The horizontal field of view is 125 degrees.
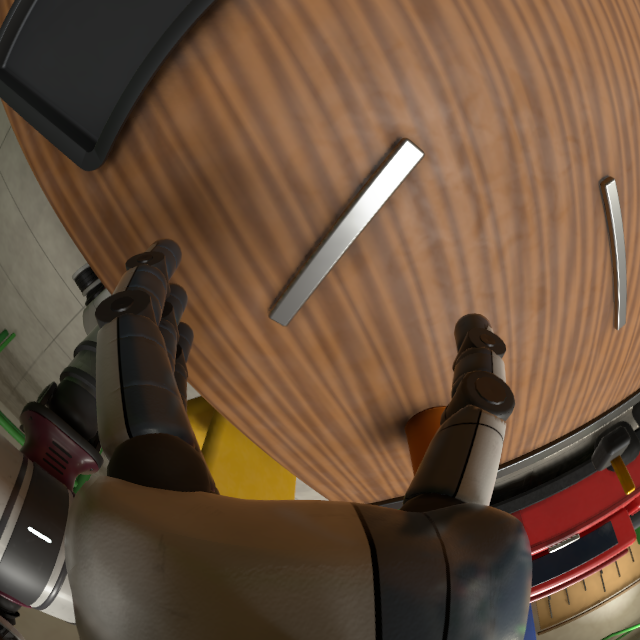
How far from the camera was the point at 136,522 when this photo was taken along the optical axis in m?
0.024

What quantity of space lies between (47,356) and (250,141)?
8.508 ft

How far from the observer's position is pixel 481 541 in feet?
0.101

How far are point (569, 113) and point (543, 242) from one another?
0.492ft

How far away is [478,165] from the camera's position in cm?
21.5

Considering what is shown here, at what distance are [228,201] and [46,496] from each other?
0.447m

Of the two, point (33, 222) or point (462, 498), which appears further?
point (33, 222)

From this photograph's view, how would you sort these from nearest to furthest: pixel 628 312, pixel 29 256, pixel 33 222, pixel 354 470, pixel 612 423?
pixel 628 312, pixel 354 470, pixel 33 222, pixel 29 256, pixel 612 423

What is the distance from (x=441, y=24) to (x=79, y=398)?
72.4 centimetres

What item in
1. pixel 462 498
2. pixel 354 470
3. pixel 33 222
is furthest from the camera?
pixel 33 222

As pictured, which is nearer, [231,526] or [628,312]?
[231,526]

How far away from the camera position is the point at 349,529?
0.029 meters

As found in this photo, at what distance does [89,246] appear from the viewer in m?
0.265

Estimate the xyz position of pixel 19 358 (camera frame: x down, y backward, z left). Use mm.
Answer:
(359, -1691, 2800)

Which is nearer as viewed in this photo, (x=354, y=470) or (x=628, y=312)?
(x=628, y=312)

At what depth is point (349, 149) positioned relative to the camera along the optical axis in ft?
0.714

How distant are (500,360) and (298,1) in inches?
11.61

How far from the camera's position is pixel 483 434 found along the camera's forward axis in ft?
0.229

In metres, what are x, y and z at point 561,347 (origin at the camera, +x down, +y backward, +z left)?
(0.041, -0.333, -0.360)

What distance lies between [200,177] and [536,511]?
3.637 meters

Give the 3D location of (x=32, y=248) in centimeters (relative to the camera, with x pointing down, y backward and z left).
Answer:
(-42.9, -112.0, 172.4)

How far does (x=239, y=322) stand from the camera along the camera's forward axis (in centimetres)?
32.1

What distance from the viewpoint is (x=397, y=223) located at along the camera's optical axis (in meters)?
0.254
